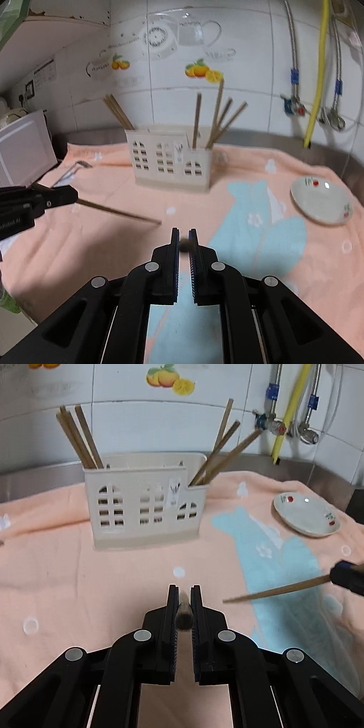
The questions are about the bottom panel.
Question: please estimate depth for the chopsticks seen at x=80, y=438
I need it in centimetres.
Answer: Roughly 22.5cm from the viewpoint.

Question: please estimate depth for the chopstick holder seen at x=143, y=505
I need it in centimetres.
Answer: Roughly 32.6cm from the viewpoint.

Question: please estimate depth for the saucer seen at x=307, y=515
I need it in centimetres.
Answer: Roughly 51.6cm from the viewpoint.

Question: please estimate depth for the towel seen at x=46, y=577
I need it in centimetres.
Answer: Roughly 29.4cm from the viewpoint.

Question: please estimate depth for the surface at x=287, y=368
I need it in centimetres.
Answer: Roughly 36.7cm from the viewpoint.

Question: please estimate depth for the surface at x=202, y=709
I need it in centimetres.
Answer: Roughly 19.0cm from the viewpoint.

